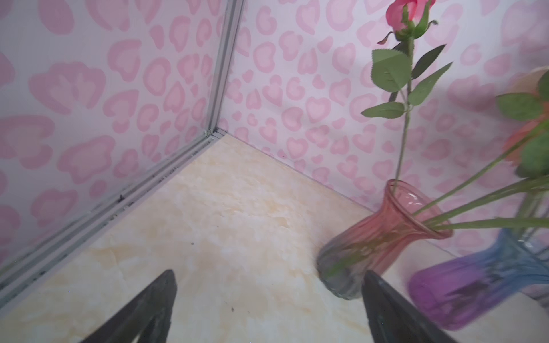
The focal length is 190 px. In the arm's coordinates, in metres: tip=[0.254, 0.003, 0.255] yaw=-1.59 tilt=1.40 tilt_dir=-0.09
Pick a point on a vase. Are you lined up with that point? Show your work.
Vase: pixel (370, 244)
Spot straight below the gripper: below the picture
Gap right in the picture ≈ 0.222 m
Gap up in the picture ≈ 0.129 m
Picture right, in the arm's axes = (cos(yaw), sin(yaw)) = (cos(-1.59), sin(-1.59)) = (-0.019, -1.000)
Picture up, in the arm's axes = (-sin(yaw), cos(yaw)) = (1.000, -0.019)
Move = gap right × picture right + gap up × picture up = 0.222 × (-0.019, -1.000) + 0.129 × (1.000, -0.019) = (0.125, -0.224) m
New position = tip + move = (0.254, 0.003) + (0.125, -0.224) = (0.379, -0.221) m
Distance to move = √(0.125² + (-0.224)²) = 0.257 m
Lined up (within 0.02 m)? 0.257 ≥ 0.02, so no
